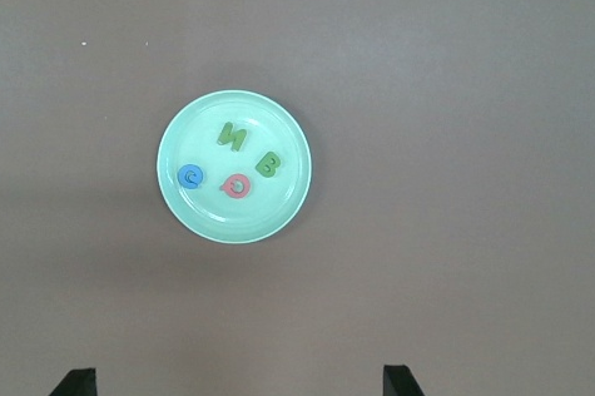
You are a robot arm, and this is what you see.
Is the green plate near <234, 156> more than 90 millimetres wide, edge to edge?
Yes.
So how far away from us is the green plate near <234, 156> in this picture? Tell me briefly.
Depth: 643 millimetres.
